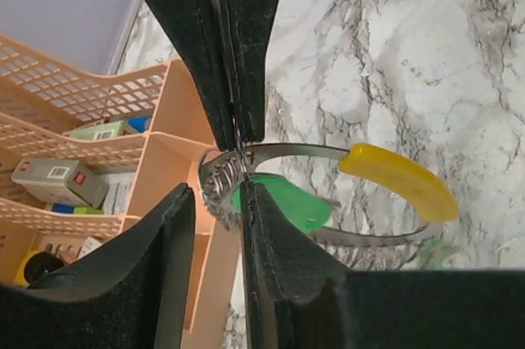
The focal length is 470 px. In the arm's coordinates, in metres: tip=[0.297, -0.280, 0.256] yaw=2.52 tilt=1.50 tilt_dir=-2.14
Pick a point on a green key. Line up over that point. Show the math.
Green key: pixel (306, 212)
Spot straight below the gripper: (444, 330)
Offset right in the image ≈ 0.011 m, ignoring height (the point only appears left of the landing spot because of the viewpoint)
Offset up in the image ≈ 0.005 m
Image right, in the arm's axes = (cos(yaw), sin(yaw)) = (cos(2.52), sin(2.52)) = (-0.813, 0.582)
Image up, in the arm's axes = (-sin(yaw), cos(yaw)) = (-0.582, -0.813)
Move = offset right * image right + offset up * image up = 0.011 * (-0.813, 0.582) + 0.005 * (-0.582, -0.813) = (-0.012, 0.002) m
New position = tip + move = (0.297, -0.280) + (-0.012, 0.002) = (0.285, -0.278) m
Distance to move = sqrt((-0.012)^2 + 0.002^2) = 0.012 m
Lined up to begin with (within 0.02 m)? 0.012 < 0.02, so yes
